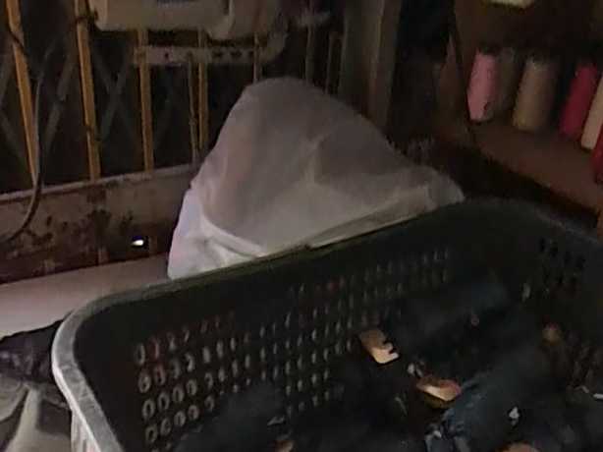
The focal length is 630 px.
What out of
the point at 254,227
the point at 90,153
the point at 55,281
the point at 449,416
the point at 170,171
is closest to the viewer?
the point at 449,416

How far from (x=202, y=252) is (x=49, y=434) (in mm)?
277

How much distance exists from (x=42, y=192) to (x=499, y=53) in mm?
666

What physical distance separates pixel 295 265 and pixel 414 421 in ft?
0.692

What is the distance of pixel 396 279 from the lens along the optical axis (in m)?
0.721

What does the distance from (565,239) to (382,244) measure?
21.7cm

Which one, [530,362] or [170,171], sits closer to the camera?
[530,362]

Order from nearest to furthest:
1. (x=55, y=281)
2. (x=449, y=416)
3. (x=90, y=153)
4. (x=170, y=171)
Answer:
(x=449, y=416)
(x=170, y=171)
(x=90, y=153)
(x=55, y=281)

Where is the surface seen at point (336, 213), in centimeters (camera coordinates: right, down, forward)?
(4.3, -1.5, 78.3)

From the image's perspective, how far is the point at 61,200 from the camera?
88.9 cm

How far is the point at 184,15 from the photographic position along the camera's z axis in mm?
718

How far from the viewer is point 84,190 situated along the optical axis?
869mm

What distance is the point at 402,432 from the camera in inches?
26.03

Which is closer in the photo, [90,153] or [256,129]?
[256,129]

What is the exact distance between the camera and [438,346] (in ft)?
2.252

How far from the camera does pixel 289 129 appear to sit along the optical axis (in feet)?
2.737

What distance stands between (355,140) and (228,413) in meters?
0.453

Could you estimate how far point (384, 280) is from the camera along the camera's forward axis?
0.714 meters

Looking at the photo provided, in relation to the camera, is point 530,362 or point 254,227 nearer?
point 530,362

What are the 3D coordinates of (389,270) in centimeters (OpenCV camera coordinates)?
(9.9, 5.0, 71.1)

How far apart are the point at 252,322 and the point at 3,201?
0.424m

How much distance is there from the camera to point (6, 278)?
3.561 feet

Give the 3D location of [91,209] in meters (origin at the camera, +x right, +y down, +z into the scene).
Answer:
(-0.303, -0.023, 0.912)
